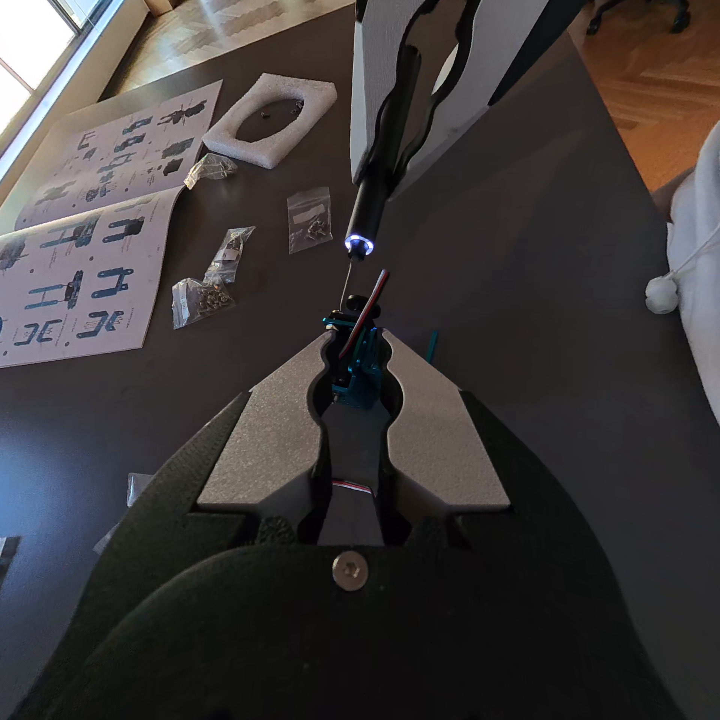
Question: distance from camera to pixel column 162, row 488 in mm? Leave out the unit.
Answer: 67

Question: Depth comparison between pixel column 335, row 125 and the blue metal bracket assembly near column 358, row 370: which is farther?
Answer: pixel column 335, row 125

Question: Which is closer to where the photo was taken from, pixel column 459, row 168 or pixel column 489, row 707?
Answer: pixel column 489, row 707

Question: Pixel column 521, row 501 further away than pixel column 149, row 330? Write 1 for yes and 0 for no.
Answer: 0

Question: What is the depth value of pixel column 18, row 393 in mm? Leave out the unit.
Answer: 280

